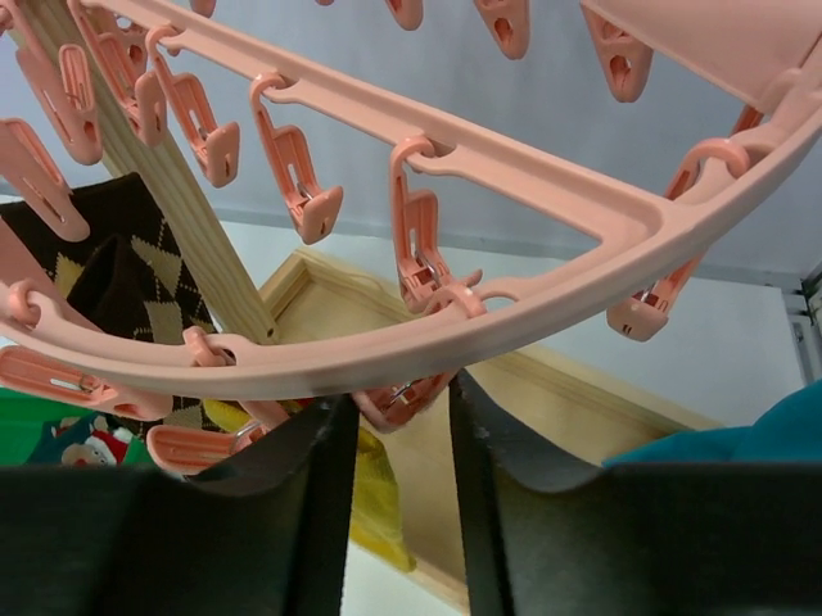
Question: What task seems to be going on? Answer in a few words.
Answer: Handling a clip hanger

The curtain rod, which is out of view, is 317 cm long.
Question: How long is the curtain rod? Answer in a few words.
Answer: 317 cm

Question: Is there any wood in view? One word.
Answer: Yes

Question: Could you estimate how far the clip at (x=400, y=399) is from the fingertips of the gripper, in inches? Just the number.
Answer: 1.3

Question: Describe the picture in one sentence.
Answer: A pink plastic hanging rack with many clips is seen up close in front of dark gripper fingers, with a wooden tray or frame, patterned dark fabric, and yellow, green and teal items behind it.

